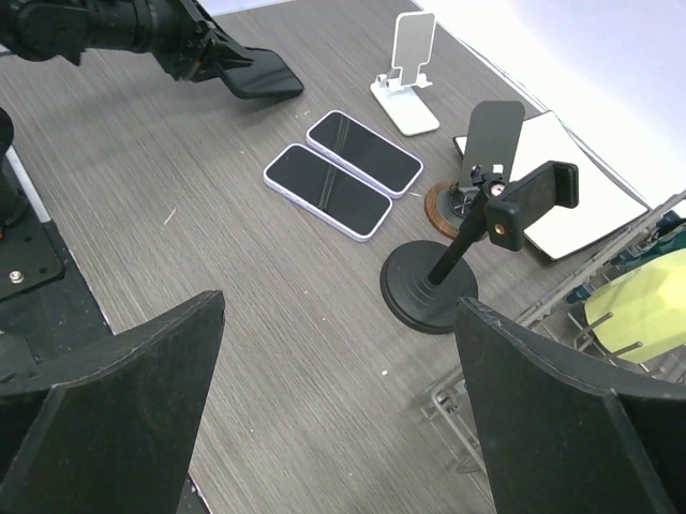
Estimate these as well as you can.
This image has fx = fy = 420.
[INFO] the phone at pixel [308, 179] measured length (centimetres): 15
